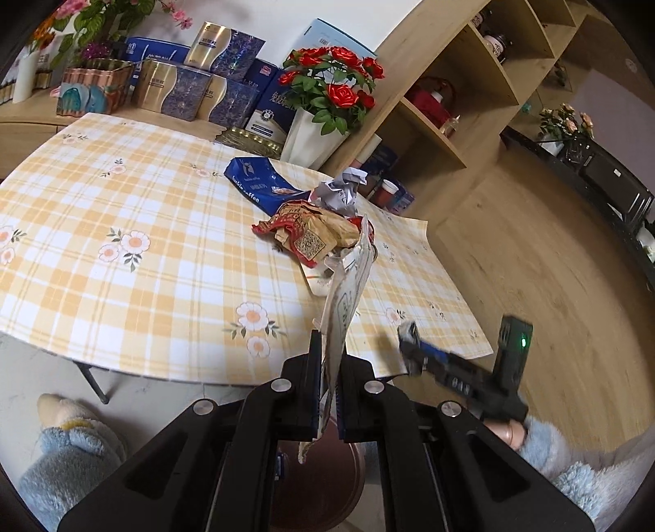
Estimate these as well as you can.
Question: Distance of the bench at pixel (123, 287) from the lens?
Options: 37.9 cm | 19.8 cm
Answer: 19.8 cm

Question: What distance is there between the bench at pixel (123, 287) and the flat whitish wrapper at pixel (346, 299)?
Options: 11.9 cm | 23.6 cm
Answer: 23.6 cm

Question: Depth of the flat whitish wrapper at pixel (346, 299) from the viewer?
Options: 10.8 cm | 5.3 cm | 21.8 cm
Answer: 10.8 cm

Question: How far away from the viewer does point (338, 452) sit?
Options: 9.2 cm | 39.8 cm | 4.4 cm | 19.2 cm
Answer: 39.8 cm

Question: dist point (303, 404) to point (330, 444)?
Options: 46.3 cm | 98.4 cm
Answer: 46.3 cm

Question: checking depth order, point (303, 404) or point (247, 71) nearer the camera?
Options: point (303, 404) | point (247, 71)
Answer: point (303, 404)

